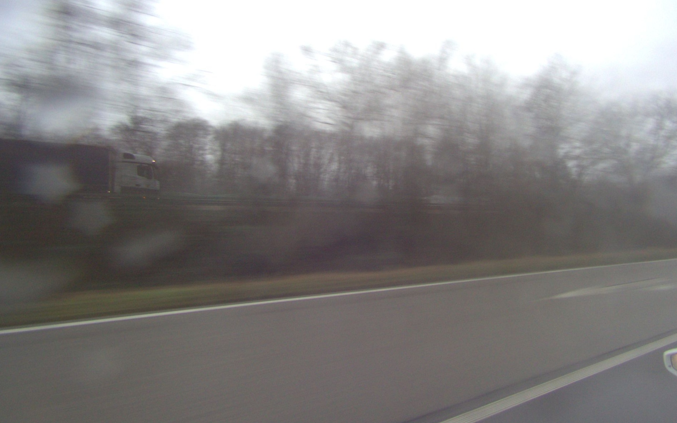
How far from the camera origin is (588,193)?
2141 centimetres

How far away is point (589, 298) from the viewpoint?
6.24m

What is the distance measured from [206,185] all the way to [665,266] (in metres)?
13.7

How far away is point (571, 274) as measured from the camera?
8809 millimetres

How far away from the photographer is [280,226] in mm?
10873

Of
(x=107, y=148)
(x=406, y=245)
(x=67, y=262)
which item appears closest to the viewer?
(x=67, y=262)

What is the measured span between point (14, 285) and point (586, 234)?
2253cm

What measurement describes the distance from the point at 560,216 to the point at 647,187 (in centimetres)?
1194

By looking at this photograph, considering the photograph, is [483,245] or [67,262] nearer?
[67,262]

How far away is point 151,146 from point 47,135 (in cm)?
245

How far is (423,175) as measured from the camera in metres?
16.1

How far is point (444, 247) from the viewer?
14.1 metres

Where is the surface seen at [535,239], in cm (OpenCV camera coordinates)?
(959, 129, 1709)

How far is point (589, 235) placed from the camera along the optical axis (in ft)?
64.3

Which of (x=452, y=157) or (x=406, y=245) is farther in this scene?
(x=452, y=157)

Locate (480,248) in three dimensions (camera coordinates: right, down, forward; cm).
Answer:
(596, 151, 1475)

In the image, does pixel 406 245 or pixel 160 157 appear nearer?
pixel 160 157

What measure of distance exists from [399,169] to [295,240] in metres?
6.88

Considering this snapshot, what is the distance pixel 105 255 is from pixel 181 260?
1.70 m

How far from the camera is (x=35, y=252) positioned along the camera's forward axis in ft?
26.0

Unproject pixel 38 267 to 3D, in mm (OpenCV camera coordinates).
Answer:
(-6785, 1219, 7988)

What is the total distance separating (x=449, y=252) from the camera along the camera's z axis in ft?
46.5

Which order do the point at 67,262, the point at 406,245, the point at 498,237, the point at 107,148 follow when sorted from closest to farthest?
the point at 67,262, the point at 107,148, the point at 406,245, the point at 498,237
